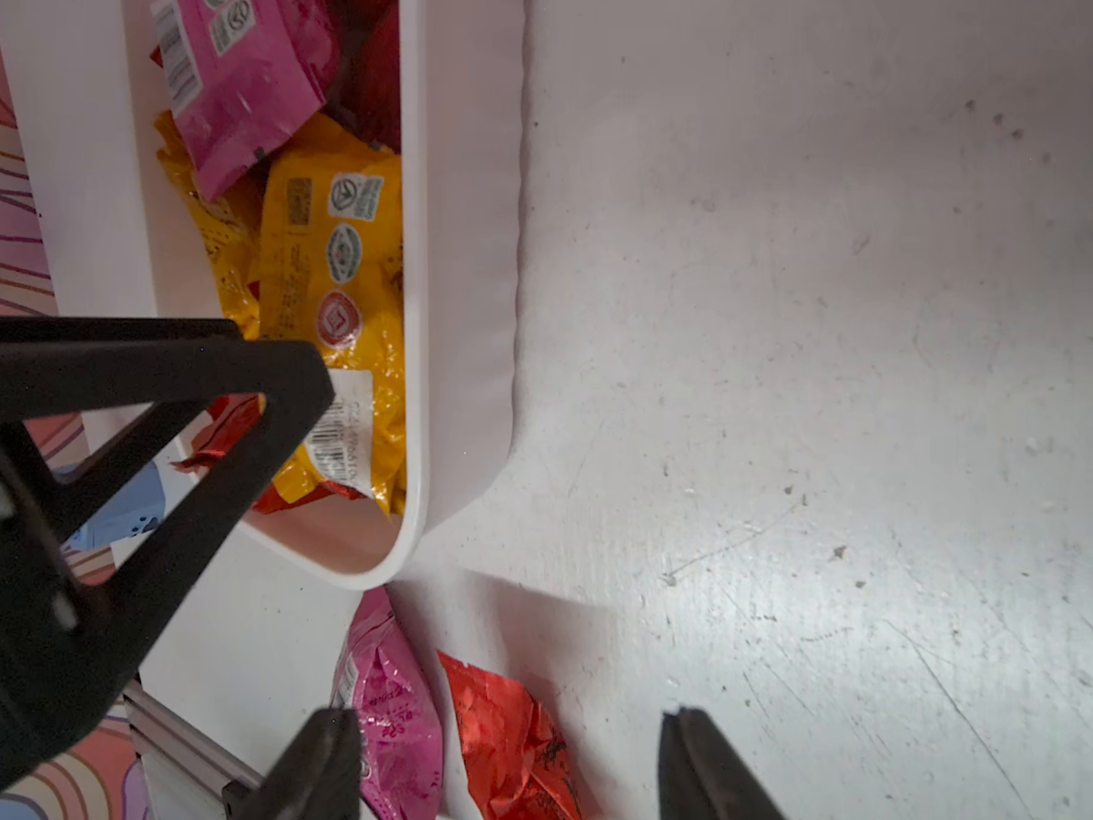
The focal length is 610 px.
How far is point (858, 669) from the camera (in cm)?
17.9
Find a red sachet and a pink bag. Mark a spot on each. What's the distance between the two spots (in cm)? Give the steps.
Red sachet: pixel (510, 737), depth ~ 23.3 cm
Pink bag: pixel (250, 39), depth ~ 18.1 cm
Offset across the image ~ 23.2 cm
Depth offset = 23.3 - 18.1 = 5.2 cm
Total distance = sqrt(offset across the image**2 + depth offset**2) = sqrt(23.2**2 + 5.2**2) = 23.8 cm
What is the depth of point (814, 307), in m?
0.169
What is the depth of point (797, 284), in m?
0.171
